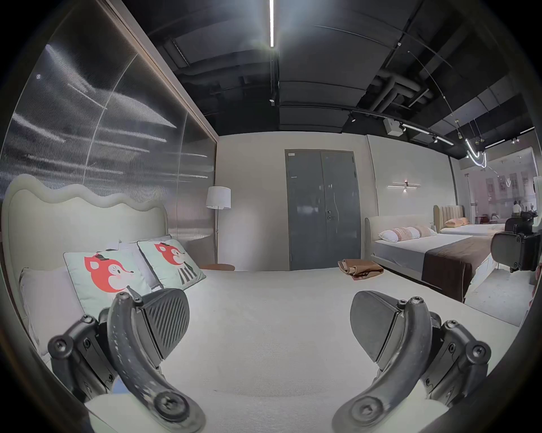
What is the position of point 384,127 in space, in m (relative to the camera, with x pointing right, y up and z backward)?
(2.767, 2.170, -2.895)

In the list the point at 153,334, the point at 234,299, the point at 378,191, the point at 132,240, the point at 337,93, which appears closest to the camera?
the point at 153,334

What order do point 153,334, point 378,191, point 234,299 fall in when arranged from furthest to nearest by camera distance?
1. point 378,191
2. point 234,299
3. point 153,334

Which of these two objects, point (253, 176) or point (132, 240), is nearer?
point (132, 240)

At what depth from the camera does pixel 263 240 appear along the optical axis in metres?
2.902

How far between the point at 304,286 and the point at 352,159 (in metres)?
2.920

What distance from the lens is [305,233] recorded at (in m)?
2.902

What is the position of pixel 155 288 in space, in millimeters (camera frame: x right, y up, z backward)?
(-746, -467, -788)

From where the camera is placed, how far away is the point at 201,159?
2435 millimetres

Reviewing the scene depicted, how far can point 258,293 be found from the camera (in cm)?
87.2

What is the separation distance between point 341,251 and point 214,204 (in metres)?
2.428

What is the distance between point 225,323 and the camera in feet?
1.829

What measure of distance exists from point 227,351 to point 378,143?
13.595ft

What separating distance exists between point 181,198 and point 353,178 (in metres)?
3.024

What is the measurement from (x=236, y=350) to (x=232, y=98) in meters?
4.129

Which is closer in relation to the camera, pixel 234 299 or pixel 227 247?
pixel 234 299

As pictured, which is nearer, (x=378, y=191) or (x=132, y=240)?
(x=132, y=240)

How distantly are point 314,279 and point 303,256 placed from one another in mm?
1878

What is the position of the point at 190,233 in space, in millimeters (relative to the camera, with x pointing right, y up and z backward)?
(-1122, -240, -2046)

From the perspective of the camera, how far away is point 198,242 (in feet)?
7.408

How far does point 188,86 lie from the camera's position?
7.413ft

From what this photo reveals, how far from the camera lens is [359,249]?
2858 mm

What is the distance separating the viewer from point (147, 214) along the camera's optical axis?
44.72 inches
